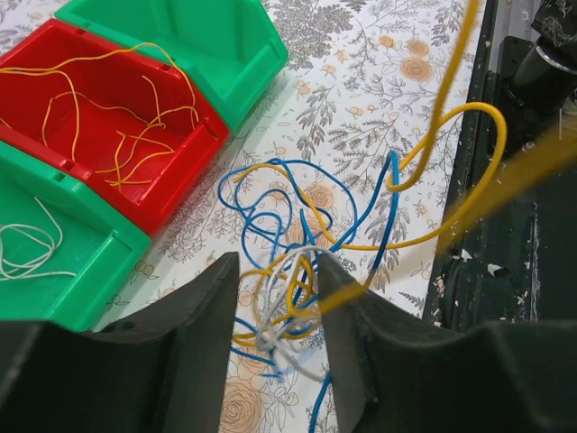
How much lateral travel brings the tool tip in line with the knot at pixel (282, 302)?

0.002 m right.

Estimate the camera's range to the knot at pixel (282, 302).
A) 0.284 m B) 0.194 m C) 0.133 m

A

